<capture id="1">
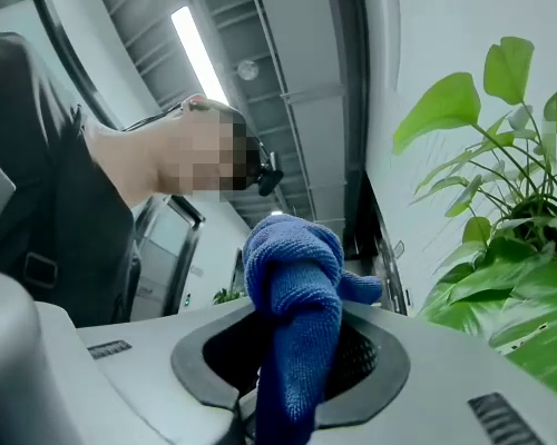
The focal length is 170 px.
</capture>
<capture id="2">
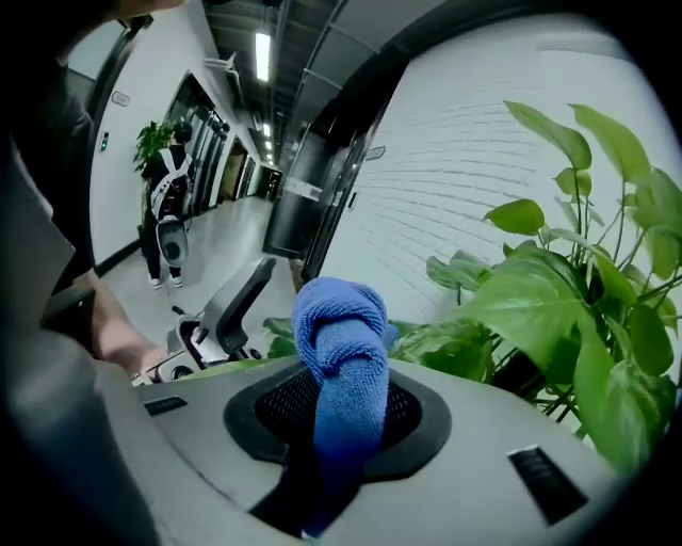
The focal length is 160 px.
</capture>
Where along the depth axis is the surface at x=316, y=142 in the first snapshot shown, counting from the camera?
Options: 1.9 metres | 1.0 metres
1.9 metres
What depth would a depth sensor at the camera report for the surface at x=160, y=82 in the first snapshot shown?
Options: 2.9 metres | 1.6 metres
1.6 metres
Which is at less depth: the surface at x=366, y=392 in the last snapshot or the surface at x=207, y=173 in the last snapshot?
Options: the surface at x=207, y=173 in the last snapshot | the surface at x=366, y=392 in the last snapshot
the surface at x=366, y=392 in the last snapshot
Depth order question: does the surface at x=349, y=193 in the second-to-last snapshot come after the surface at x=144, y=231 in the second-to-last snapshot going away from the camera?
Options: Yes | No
Yes
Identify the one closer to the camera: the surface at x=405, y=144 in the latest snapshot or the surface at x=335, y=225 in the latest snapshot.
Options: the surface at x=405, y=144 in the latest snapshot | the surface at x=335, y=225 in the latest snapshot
the surface at x=405, y=144 in the latest snapshot
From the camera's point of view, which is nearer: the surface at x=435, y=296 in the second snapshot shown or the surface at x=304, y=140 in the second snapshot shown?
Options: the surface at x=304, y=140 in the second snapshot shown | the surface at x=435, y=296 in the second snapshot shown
the surface at x=435, y=296 in the second snapshot shown
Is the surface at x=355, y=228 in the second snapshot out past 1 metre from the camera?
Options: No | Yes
Yes
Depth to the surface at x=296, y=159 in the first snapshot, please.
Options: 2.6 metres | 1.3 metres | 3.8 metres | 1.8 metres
2.6 metres
